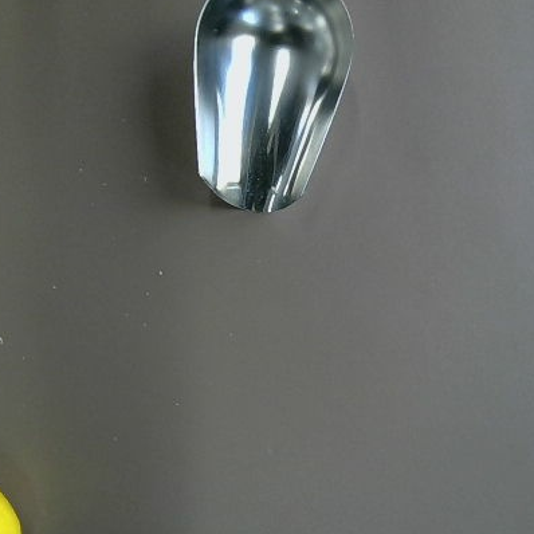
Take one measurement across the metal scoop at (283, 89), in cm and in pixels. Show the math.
True size ~ 9.1 cm
Opposite edges: (195, 89), (342, 89)
Size in the image = 342 - 195 = 147 px
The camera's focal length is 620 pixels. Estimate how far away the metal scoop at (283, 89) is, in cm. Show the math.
Distance from the camera = focal length * true size / size in the image = 620 * 9.1 / 147 = 38.4 cm
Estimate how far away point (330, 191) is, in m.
0.41
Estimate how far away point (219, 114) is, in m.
0.39
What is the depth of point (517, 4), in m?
0.42
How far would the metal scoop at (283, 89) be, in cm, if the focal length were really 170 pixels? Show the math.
Distance from the camera = focal length * true size / size in the image = 170 * 9.1 / 147 = 10.5 cm
